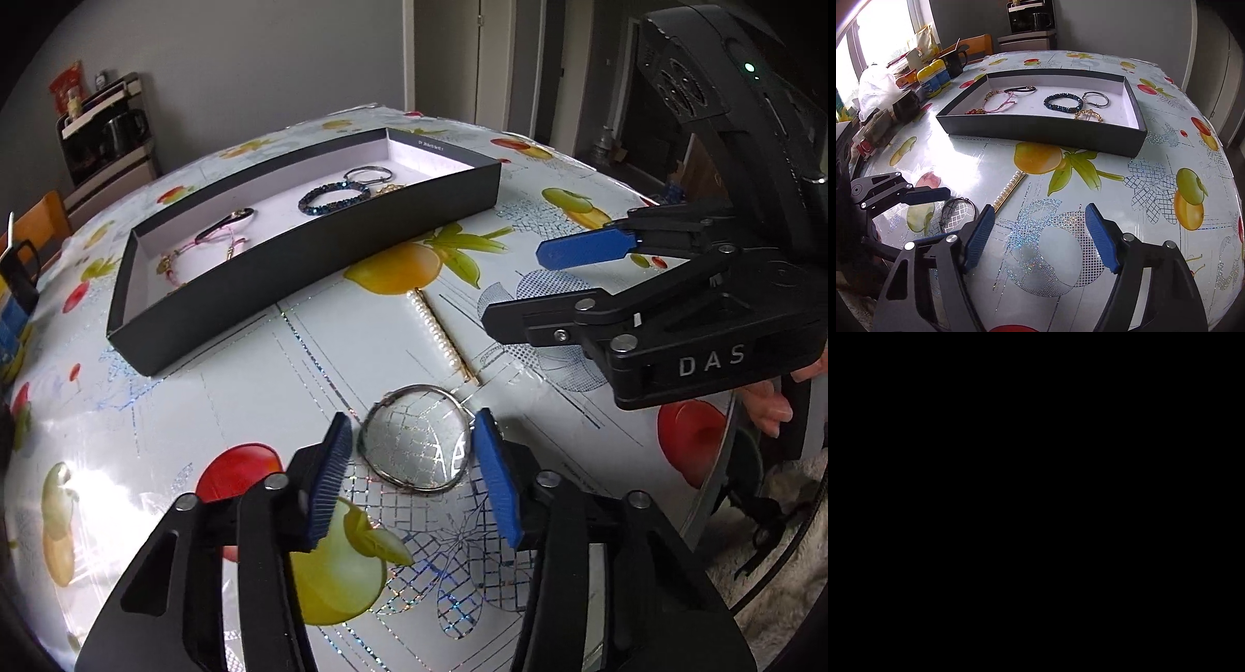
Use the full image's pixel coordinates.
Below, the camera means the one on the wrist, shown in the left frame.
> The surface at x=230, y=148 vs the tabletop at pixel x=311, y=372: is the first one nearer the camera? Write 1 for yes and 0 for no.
0
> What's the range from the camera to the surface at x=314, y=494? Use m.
0.074 m
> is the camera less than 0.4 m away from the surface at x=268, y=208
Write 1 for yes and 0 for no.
1
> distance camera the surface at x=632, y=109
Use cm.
224.5 cm
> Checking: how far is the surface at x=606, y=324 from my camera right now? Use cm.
8.0 cm
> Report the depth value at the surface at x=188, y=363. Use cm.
14.9 cm
